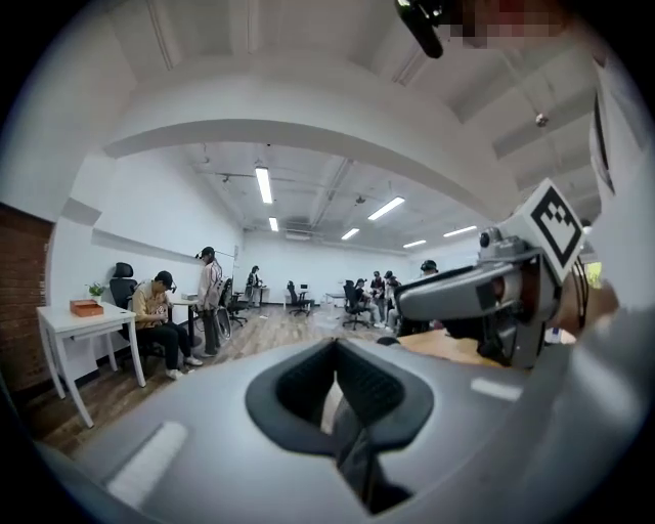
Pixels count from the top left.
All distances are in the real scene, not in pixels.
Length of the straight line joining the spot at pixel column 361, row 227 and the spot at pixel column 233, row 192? Approximately 4.81 m.
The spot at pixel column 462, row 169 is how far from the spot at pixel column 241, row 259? Roughly 7.01 m.
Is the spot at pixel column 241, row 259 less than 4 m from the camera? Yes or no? No
